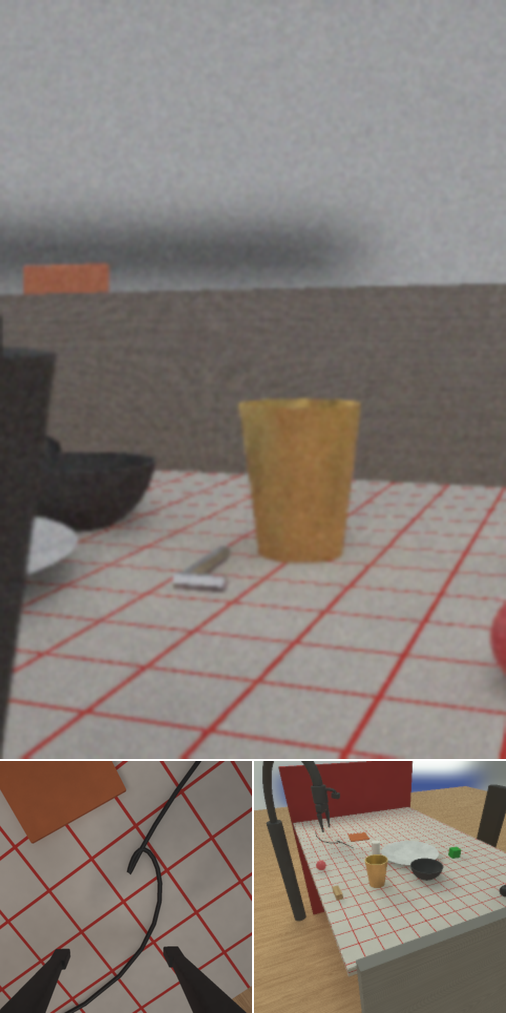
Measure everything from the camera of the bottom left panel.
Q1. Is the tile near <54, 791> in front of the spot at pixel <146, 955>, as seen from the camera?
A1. yep

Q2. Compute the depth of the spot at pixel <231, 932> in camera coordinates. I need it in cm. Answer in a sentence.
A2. From where the picture was taken, the spot at pixel <231, 932> is about 22.1 centimeters away.

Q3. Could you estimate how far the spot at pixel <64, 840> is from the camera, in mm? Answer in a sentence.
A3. Relative to the camera, the spot at pixel <64, 840> sits at a depth of 196 millimeters.

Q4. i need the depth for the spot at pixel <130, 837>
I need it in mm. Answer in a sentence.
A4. The depth of the spot at pixel <130, 837> is 201 millimeters.

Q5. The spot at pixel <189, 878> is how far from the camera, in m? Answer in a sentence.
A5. The spot at pixel <189, 878> has a depth from the camera of 0.210 meters.

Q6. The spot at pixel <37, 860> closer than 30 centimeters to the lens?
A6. yep

